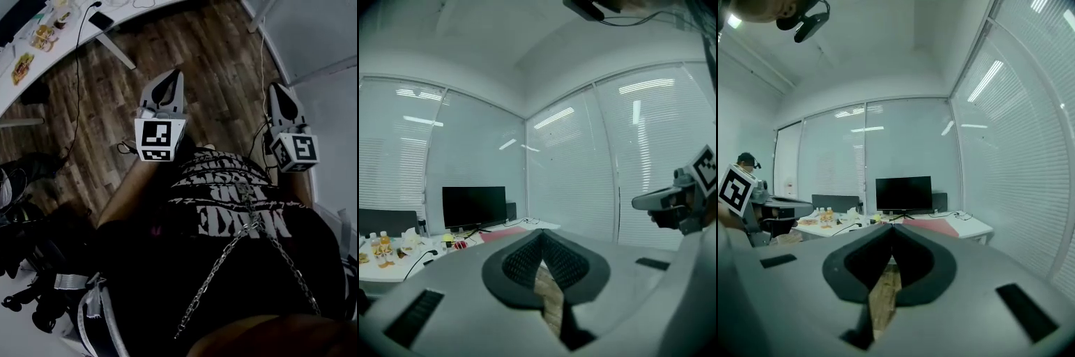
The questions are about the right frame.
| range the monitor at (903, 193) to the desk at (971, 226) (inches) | 29.0 |
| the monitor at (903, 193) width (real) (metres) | 0.351 |
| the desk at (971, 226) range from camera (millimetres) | 795 |
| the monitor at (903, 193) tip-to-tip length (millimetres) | 607 |
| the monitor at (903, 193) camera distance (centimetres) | 117.5 |
